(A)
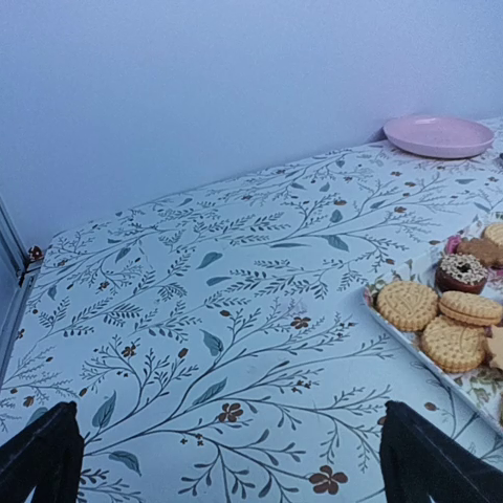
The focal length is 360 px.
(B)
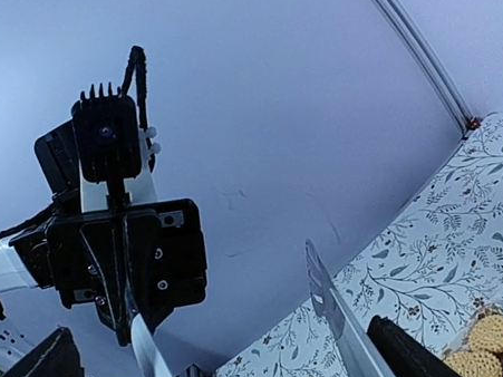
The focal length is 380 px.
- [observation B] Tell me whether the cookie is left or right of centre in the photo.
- Right.
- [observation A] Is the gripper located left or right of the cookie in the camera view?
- Left.
